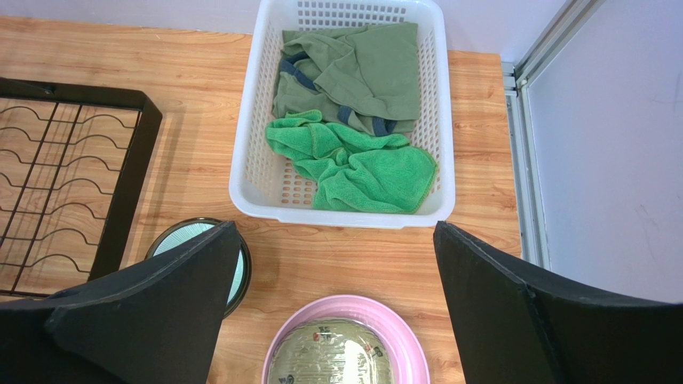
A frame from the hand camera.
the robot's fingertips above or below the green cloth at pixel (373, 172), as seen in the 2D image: Below
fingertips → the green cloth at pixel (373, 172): 31.1 cm
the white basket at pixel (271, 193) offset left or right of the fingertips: Left by 9.2 cm
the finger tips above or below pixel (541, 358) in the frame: Above
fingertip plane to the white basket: 22.2 cm
